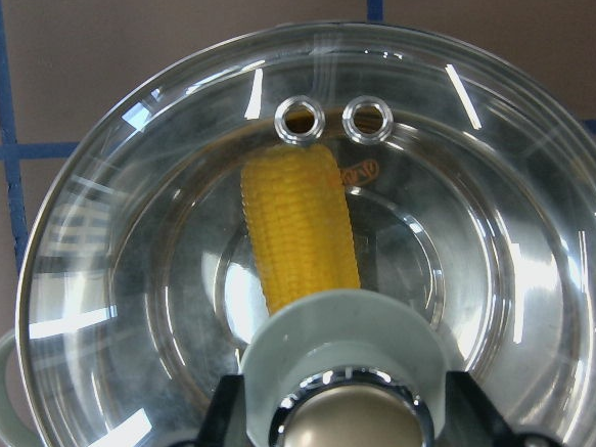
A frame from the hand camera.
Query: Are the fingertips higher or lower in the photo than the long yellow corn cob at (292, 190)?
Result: lower
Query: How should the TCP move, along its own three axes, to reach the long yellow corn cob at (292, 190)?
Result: left 1.9cm, up 6.6cm, forward 6.6cm
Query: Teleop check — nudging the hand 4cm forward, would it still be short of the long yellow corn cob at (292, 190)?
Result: yes
